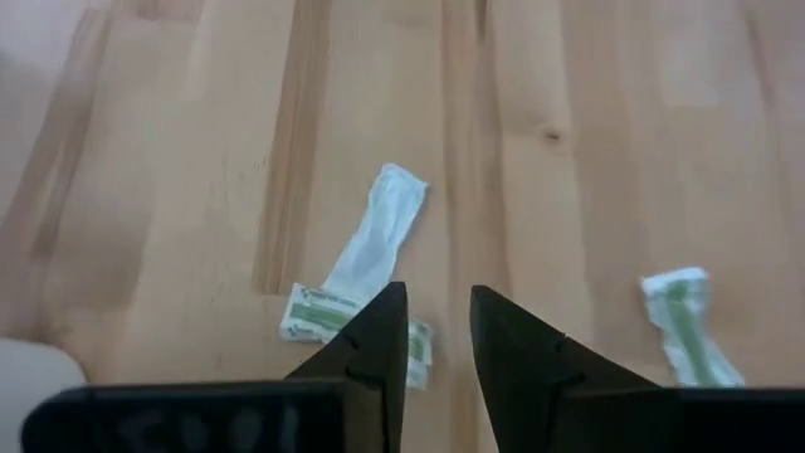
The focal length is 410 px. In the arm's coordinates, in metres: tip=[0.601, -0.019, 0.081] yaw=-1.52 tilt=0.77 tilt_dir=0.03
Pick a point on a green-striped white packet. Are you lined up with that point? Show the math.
Green-striped white packet: pixel (320, 312)
Where the gripper would land if lowered straight down: (430, 333)
Gap right in the picture ≈ -0.042 m
Gap up in the picture ≈ 0.007 m
Picture right, in the arm's axes = (cos(yaw), sin(yaw)) = (cos(-1.52), sin(-1.52)) = (0.051, -0.999)
Picture up, in the arm's axes = (-sin(yaw), cos(yaw)) = (0.999, 0.051)
Move = gap right × picture right + gap up × picture up = -0.042 × (0.051, -0.999) + 0.007 × (0.999, 0.051) = (0.005, 0.042) m
New position = tip + move = (0.601, -0.019) + (0.005, 0.042) = (0.606, 0.023) m
Length of the move = √(0.005² + 0.042²) = 0.042 m
Lined up (within 0.02 m)? 0.042 ≥ 0.02, so no
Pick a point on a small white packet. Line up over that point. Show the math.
Small white packet: pixel (677, 290)
Where the gripper would land if lowered straight down: (430, 333)
Gap right in the picture ≈ 0.096 m
Gap up in the picture ≈ 0.016 m
Picture right, in the arm's axes = (cos(yaw), sin(yaw)) = (cos(-1.52), sin(-1.52)) = (0.051, -0.999)
Picture up, in the arm's axes = (-sin(yaw), cos(yaw)) = (0.999, 0.051)
Move = gap right × picture right + gap up × picture up = 0.096 × (0.051, -0.999) + 0.016 × (0.999, 0.051) = (0.021, -0.095) m
New position = tip + move = (0.601, -0.019) + (0.021, -0.095) = (0.622, -0.114) m
Length of the move = √(0.021² + (-0.095)²) = 0.097 m
Already lined up (within 0.02 m)? 0.097 ≥ 0.02, so no
